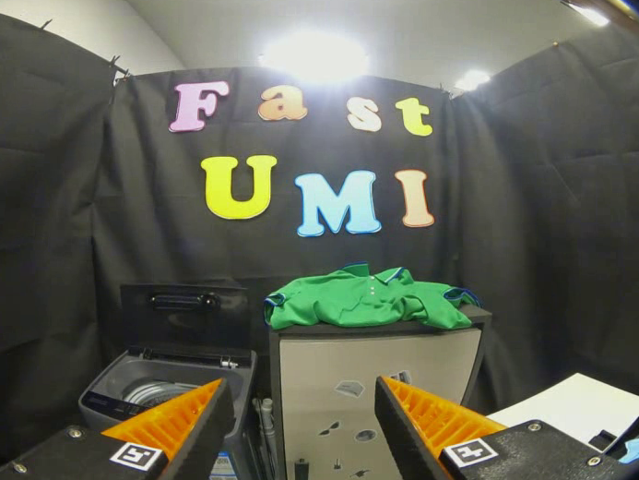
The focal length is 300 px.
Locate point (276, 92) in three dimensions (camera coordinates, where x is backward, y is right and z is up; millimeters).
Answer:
(-1276, -198, 810)

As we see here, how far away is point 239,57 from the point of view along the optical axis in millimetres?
2285

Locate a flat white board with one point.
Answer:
[577,406]

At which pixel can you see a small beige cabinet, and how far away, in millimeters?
[356,429], 451 millimeters

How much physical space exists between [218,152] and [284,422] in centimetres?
117.4

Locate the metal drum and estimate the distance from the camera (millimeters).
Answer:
[153,392], 599 millimeters

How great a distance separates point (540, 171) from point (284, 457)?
135.3 centimetres

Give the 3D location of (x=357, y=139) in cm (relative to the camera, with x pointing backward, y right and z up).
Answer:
(-131.4, 17.5, 52.9)

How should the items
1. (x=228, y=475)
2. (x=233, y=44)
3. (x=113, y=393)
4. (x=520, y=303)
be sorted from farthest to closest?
1. (x=233, y=44)
2. (x=520, y=303)
3. (x=113, y=393)
4. (x=228, y=475)

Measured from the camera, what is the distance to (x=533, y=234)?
979 mm

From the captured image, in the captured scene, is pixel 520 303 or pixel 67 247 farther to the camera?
pixel 520 303

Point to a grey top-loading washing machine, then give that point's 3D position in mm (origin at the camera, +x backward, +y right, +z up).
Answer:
(242, 472), at (-418, -153, -536)

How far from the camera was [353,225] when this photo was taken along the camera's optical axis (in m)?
1.267

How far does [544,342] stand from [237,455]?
113.2 centimetres

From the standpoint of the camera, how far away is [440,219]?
1.329 metres

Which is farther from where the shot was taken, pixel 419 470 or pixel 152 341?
pixel 152 341

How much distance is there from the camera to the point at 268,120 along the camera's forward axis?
1.262 meters

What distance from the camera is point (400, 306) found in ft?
1.451

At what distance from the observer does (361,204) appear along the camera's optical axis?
1.277 metres

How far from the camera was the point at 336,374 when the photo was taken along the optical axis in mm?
439

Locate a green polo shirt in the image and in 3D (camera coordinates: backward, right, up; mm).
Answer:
[367, 298], at (-548, 90, -124)

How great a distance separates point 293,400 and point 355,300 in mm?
230
